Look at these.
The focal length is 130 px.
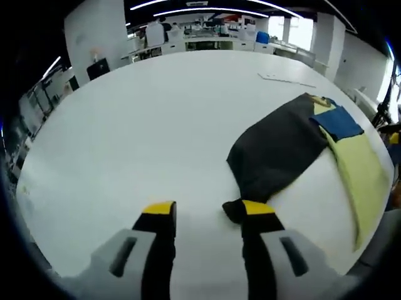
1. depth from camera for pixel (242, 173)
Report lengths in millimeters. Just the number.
157
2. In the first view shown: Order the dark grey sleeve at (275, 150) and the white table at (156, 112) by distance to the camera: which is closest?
dark grey sleeve
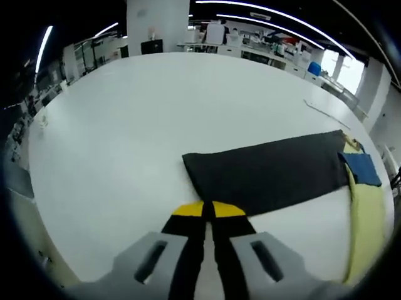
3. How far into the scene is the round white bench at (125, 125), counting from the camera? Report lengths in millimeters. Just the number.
214
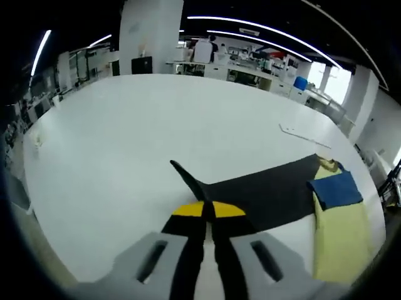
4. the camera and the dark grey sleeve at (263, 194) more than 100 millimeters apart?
yes
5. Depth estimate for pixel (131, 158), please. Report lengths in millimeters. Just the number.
254
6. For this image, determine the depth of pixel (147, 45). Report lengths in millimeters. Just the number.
1665
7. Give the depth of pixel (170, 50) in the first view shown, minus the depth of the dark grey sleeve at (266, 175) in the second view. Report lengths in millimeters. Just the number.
1495
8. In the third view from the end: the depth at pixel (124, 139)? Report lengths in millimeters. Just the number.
216
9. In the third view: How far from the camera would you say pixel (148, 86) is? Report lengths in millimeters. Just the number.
659
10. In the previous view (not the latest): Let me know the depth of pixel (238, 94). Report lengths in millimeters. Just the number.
315
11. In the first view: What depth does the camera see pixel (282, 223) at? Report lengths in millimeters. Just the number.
118
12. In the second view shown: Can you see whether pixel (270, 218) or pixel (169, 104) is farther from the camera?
pixel (169, 104)
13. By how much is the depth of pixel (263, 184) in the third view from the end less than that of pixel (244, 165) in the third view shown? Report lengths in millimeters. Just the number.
134
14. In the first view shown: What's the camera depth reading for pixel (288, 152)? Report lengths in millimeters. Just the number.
177
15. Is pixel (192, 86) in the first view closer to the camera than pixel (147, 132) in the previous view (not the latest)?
no
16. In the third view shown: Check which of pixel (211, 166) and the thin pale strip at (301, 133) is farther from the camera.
thin pale strip at (301, 133)
